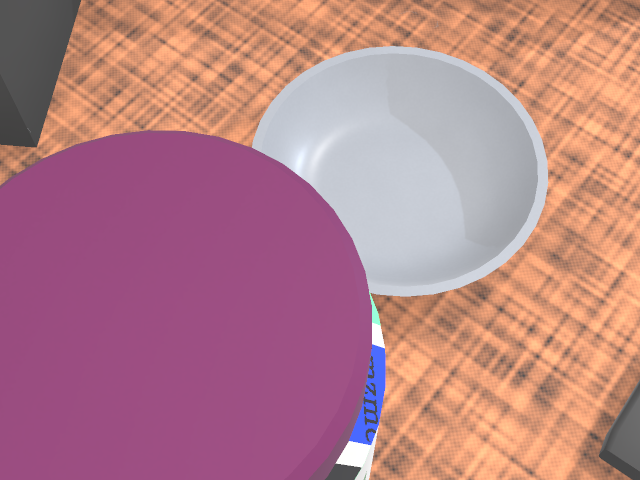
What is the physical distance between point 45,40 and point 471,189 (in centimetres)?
14.4

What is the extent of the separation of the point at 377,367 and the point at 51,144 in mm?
179

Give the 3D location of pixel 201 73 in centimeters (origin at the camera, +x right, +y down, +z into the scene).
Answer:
(-4.0, -5.7, 30.6)

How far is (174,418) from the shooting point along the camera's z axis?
0.420 feet

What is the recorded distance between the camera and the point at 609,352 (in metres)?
0.257

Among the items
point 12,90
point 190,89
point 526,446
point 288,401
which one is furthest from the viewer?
point 190,89

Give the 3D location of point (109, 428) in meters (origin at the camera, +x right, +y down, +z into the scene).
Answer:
(-0.030, 0.027, 0.127)

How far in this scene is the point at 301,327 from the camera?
13.5cm

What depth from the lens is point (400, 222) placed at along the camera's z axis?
0.895ft

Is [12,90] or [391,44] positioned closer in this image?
[12,90]

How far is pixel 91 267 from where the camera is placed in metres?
0.140

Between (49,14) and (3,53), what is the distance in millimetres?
38

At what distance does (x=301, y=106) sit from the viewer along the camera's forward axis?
0.927 feet

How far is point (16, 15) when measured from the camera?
26.6 centimetres

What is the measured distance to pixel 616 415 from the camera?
0.814 feet

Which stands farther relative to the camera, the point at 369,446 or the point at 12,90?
the point at 12,90

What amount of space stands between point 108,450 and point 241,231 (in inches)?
1.54

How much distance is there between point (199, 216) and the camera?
5.67 inches

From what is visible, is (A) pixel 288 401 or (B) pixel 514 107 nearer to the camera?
(A) pixel 288 401

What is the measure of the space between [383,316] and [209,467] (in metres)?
0.142

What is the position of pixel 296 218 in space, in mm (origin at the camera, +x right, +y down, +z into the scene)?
(-4, -3, 144)

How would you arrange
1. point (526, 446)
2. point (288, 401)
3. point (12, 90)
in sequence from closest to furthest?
1. point (288, 401)
2. point (526, 446)
3. point (12, 90)

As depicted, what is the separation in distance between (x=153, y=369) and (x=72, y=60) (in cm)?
20.4
